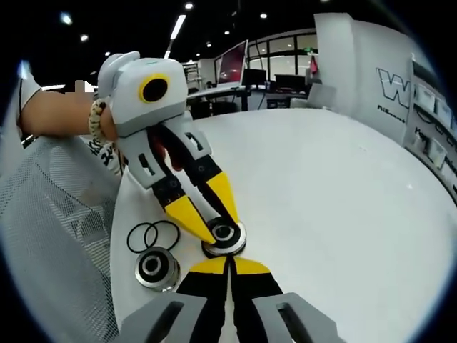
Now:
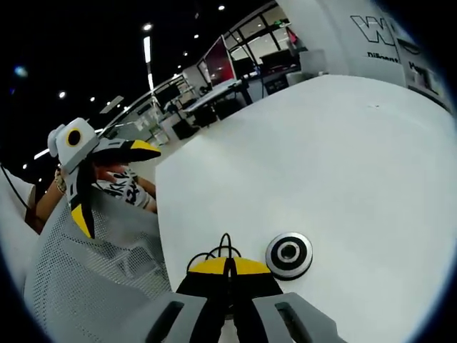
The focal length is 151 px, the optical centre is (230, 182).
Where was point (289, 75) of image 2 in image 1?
[294, 99]
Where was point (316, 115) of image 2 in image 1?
[301, 139]
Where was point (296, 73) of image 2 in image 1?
[301, 100]
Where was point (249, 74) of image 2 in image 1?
[257, 86]
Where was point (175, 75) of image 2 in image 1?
[190, 61]
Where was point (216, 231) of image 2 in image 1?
hidden
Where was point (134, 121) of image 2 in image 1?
hidden
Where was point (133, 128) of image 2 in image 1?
hidden
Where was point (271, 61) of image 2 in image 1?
[283, 82]
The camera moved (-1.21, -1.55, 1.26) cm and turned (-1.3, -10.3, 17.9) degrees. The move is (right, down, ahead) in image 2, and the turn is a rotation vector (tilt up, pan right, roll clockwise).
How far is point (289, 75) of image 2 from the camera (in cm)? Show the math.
Same point in image 1: (294, 99)
Lens distortion: too large to triangulate
Depth by eye ~ 158.6 cm
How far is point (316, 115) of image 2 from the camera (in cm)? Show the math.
Same point in image 1: (301, 139)
Lens distortion: too large to triangulate
Depth by eye ~ 30.0 cm
